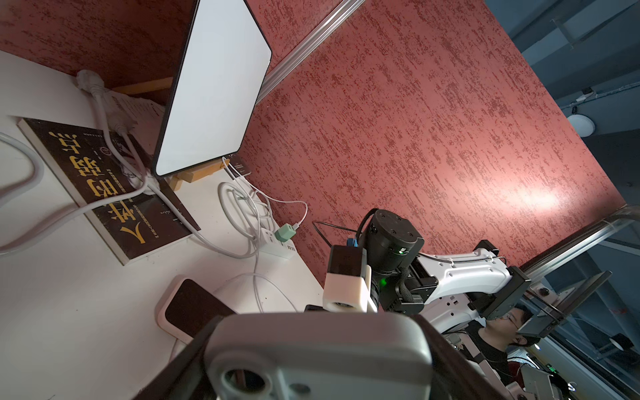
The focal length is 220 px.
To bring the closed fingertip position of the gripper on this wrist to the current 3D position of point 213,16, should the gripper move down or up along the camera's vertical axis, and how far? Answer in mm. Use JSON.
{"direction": "up", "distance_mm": 287}

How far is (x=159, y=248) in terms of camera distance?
32.5cm

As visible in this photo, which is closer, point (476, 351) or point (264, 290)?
point (264, 290)

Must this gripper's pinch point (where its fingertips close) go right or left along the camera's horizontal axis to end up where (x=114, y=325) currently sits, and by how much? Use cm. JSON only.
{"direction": "left", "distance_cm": 21.7}

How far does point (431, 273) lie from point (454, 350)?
30.4 cm

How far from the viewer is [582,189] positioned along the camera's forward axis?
706 millimetres

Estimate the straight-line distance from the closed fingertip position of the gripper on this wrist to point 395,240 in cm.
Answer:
18.2

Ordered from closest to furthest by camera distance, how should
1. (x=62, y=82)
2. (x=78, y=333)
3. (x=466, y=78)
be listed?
1. (x=78, y=333)
2. (x=62, y=82)
3. (x=466, y=78)

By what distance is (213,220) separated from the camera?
487mm

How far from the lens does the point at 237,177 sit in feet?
2.31

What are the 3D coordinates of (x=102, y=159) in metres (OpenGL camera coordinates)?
(-0.316, 0.054, -0.330)

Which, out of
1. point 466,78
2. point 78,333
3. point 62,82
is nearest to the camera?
point 78,333

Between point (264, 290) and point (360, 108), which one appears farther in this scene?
point (360, 108)

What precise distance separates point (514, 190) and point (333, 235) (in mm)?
611

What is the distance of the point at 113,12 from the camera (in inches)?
14.13

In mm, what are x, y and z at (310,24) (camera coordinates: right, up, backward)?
(-22, 510, -702)

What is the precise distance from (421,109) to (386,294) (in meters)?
0.64

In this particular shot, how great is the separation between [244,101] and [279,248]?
0.38 metres

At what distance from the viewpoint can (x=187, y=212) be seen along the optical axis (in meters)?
0.41

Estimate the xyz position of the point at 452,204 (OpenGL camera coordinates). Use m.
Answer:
(0.458, -0.019, -0.763)

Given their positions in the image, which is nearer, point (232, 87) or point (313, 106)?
point (232, 87)

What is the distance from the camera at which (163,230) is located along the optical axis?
348 mm

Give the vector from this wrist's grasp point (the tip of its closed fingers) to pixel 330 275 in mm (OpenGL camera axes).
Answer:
(10, -7, -86)

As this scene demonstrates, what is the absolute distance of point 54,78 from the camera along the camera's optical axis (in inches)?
14.09

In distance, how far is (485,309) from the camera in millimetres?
433

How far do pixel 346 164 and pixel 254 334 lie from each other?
29.67 inches

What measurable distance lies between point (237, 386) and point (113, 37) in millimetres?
554
